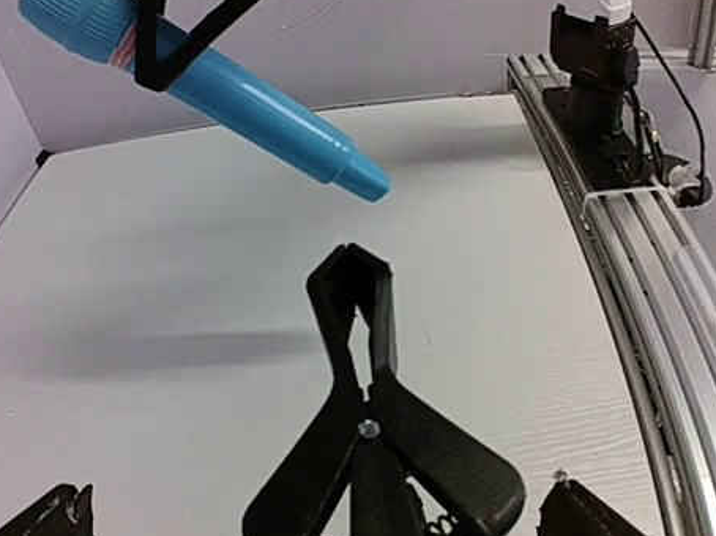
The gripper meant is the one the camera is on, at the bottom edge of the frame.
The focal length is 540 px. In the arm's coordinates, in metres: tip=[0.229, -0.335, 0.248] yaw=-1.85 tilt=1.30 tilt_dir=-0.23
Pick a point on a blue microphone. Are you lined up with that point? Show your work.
Blue microphone: pixel (74, 3)
Spot straight below the gripper: (316, 523)
Offset right in the image ≈ -0.107 m
Offset up in the image ≈ 0.212 m
Image right, in the arm's axes = (cos(yaw), sin(yaw)) = (cos(-1.85), sin(-1.85)) = (-0.276, -0.961)
Image up, in the arm's axes = (-sin(yaw), cos(yaw)) = (0.961, -0.276)
Move = offset right × image right + offset up × image up = -0.107 × (-0.276, -0.961) + 0.212 × (0.961, -0.276) = (0.233, 0.044) m
Goal = tip + move = (0.229, -0.335) + (0.233, 0.044) = (0.462, -0.291) m
Length of the move = √(0.233² + 0.044²) = 0.237 m
Lined up (within 0.02 m)? 0.237 ≥ 0.02, so no
